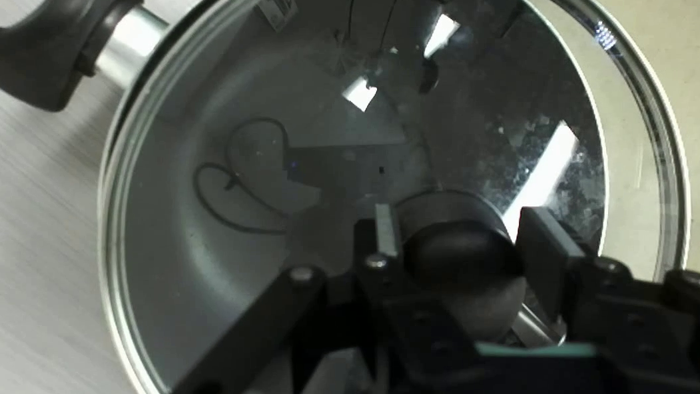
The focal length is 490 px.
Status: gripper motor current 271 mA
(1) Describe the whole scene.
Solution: A pan with a dark handle at the upper left sits on a pale grey surface, with a clear glass lid on it. Black gripper fingers reach in from the bottom, near the lid's dark knob. The glass shows bright reflections of lights and a dark reflection that includes a looping cable.
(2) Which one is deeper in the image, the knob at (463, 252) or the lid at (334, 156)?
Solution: The lid
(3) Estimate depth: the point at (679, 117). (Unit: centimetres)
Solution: 150.9 centimetres
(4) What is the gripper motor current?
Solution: The gripper motor current is 271 mA.
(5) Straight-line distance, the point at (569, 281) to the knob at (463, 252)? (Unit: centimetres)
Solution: 3.3 centimetres
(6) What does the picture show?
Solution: A robot gripper is over a round glass lid with a dark knob, resting on a pan with a black handle.
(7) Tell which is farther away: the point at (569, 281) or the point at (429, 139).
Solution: The point at (429, 139)
